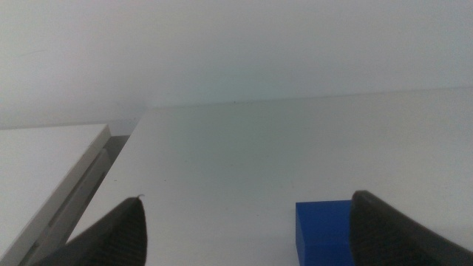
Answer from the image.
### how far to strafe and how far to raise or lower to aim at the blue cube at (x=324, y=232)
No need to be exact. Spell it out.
Right seven centimetres; down ten centimetres.

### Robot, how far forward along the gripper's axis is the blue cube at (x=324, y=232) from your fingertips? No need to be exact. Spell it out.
Thirteen centimetres.

